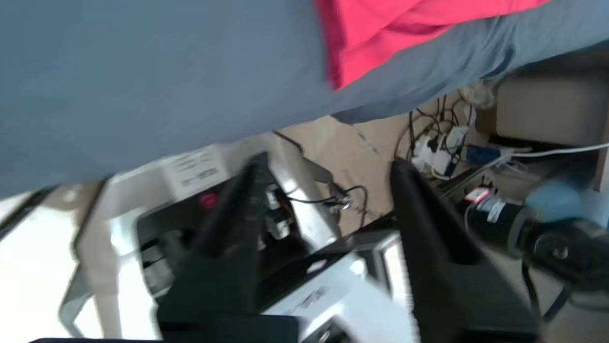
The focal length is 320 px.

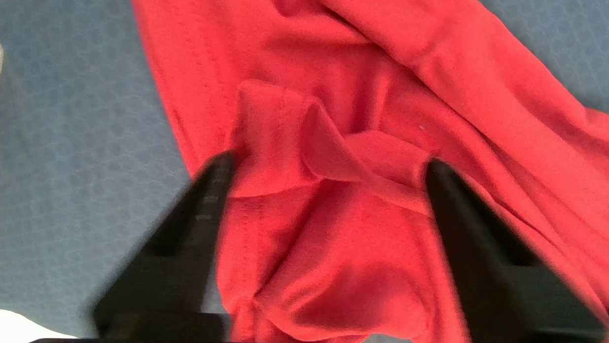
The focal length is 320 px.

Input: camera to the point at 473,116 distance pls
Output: 15.2 cm
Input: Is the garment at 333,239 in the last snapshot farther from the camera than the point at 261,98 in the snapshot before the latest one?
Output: No
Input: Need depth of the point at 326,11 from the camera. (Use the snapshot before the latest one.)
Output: 26.0 cm
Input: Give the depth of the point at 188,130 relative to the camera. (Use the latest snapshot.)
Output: 13.8 cm
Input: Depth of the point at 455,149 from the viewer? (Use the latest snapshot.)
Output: 16.0 cm
